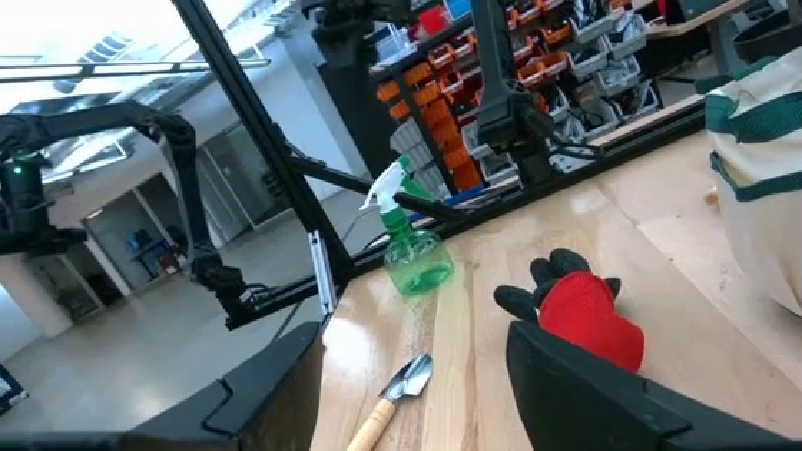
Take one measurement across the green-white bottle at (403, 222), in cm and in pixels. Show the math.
True size ≈ 16.6 cm
Edge pixels: (384, 173), (430, 288)
Apparent size = √((430 - 384)² + (288 - 173)²) = 124 px
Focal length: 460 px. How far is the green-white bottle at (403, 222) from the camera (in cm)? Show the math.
Depth = focal length × true size / apparent size = 460 × 16.6 / 124 = 61.6 cm
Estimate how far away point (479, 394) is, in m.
0.386
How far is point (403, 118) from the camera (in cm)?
280.6
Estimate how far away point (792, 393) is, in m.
0.255
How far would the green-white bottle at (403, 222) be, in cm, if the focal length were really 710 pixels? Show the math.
Depth = focal length × true size / apparent size = 710 × 16.6 / 124 = 95.0 cm
